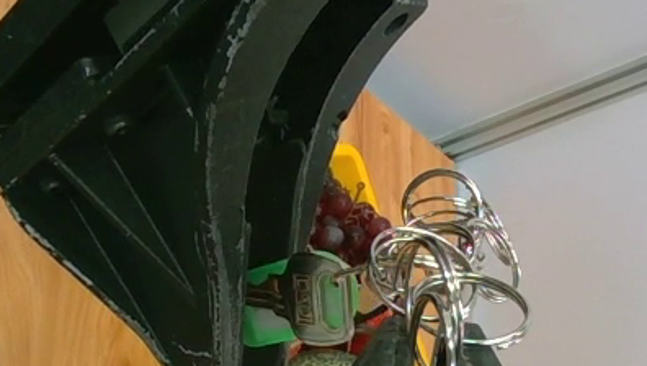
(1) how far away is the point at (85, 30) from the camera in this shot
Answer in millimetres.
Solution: about 163 mm
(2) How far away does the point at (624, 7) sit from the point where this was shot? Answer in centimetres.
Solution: about 76.8 cm
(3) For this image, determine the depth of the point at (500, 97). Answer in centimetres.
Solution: about 91.1 cm
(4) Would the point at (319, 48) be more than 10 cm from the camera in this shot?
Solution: yes
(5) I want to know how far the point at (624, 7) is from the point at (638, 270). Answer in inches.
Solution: about 11.6 in
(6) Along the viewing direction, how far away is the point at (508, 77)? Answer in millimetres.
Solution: about 882 mm
